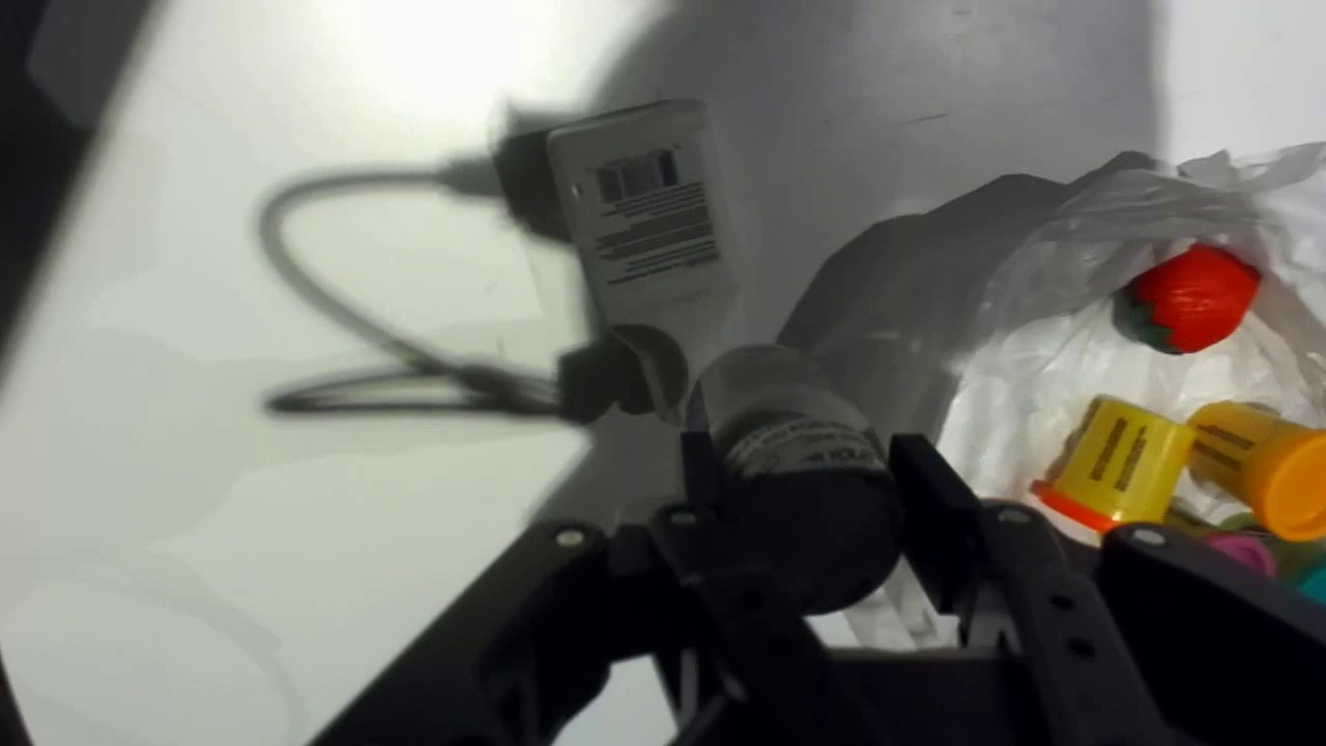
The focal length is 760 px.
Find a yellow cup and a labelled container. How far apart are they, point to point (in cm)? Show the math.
Yellow cup: pixel (1259, 454), depth: about 32.9 cm
Labelled container: pixel (1112, 485), depth: about 33.0 cm
Offset across the image: about 6.5 cm
Depth offset = 33.0 - 32.9 = 0.1 cm
Straight-line distance = sqrt(offset across the image^2 + depth offset^2) = sqrt(6.5^2 + 0.1^2) = 6.5 cm
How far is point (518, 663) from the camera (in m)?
0.09
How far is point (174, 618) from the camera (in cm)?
32.8
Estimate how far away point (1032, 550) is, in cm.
11.5
